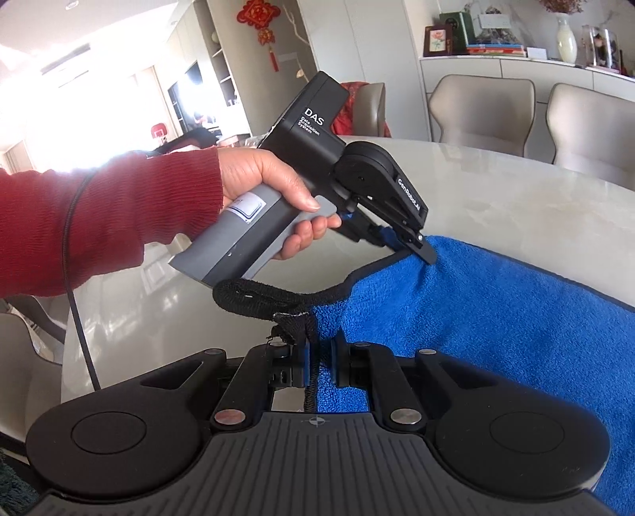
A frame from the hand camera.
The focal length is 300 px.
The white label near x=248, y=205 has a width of two centimetres.
